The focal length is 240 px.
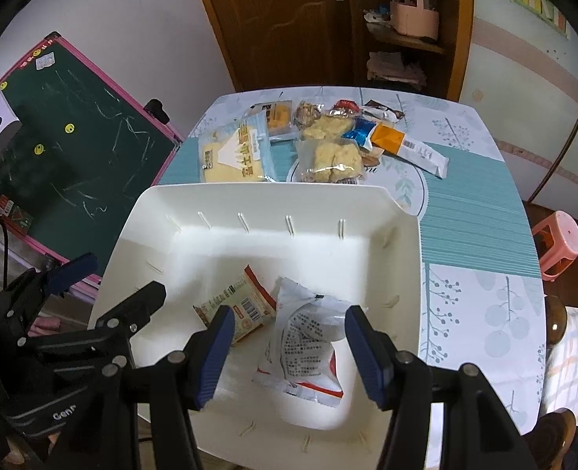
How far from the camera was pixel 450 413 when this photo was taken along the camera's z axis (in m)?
0.046

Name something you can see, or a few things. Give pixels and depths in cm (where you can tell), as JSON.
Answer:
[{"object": "orange-and-white packet", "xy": [406, 146], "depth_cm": 29.7}, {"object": "pink stool", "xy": [558, 240]}, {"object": "white bin", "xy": [272, 233], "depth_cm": 28.9}, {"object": "white crinkled packet", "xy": [308, 337], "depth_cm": 17.0}, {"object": "large yellow cake pack", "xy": [233, 154], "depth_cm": 33.4}]

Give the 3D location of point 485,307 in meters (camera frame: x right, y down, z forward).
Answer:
(0.225, 0.079, 0.195)

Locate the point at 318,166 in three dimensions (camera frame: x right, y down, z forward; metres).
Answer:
(0.038, -0.088, 0.298)

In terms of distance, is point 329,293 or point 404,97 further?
point 404,97

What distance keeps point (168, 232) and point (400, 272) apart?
293 millimetres

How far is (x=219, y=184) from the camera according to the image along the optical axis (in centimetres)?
24.6

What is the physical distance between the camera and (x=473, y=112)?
0.372 metres

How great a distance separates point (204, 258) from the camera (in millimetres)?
291

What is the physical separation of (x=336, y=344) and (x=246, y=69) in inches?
67.00

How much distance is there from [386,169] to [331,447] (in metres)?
0.350

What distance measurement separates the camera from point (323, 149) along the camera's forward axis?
307 mm

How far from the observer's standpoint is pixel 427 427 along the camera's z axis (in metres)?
0.038

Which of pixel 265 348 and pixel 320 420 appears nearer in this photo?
pixel 320 420

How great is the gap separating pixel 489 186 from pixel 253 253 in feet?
1.208

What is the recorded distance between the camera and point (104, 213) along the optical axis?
0.479 meters

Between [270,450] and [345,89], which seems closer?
[270,450]

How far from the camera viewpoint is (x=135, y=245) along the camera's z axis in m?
0.250
